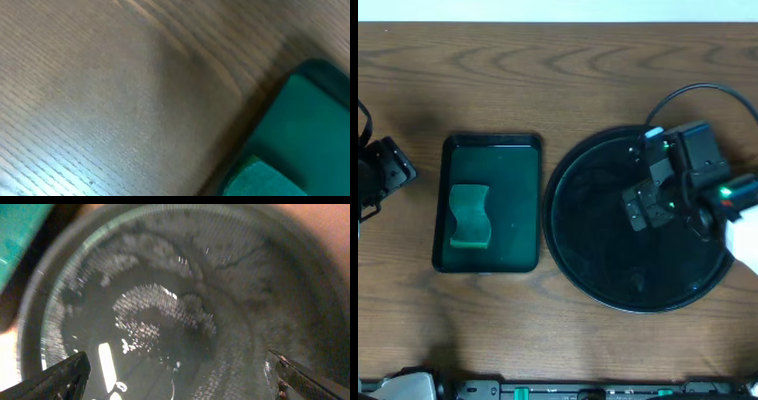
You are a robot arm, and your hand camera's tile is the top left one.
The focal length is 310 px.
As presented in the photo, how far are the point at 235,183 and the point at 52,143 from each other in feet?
0.531

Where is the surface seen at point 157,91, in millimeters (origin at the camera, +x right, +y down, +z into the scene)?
(-16, -6, 282)

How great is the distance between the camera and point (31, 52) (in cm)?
26.9

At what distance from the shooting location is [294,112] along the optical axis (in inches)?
11.54

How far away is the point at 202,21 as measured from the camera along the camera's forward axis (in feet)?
0.960

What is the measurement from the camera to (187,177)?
279 millimetres

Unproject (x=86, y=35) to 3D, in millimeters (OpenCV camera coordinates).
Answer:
(-79, -55, 277)

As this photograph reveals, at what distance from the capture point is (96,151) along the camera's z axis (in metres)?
0.270

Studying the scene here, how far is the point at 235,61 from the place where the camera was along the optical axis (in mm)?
294

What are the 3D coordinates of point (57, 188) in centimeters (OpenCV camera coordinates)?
(-10.3, 8.0, 26.3)

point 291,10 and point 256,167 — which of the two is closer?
point 256,167

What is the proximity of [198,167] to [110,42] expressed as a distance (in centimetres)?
13.9

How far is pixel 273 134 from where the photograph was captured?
0.289 metres

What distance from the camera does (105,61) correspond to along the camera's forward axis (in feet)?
0.911

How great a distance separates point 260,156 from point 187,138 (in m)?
0.071

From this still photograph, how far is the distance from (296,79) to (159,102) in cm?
13.2

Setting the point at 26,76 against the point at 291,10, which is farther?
the point at 291,10

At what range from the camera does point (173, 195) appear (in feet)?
0.905

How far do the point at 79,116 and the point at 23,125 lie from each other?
1.89 inches
